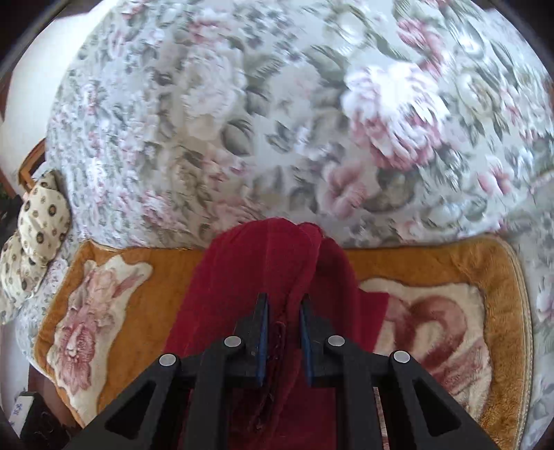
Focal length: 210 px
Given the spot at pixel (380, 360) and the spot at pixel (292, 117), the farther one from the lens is the spot at pixel (292, 117).
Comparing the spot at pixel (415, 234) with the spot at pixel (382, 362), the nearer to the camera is the spot at pixel (382, 362).
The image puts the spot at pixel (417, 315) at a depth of 18 cm.
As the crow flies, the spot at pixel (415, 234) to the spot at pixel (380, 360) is 21 cm.
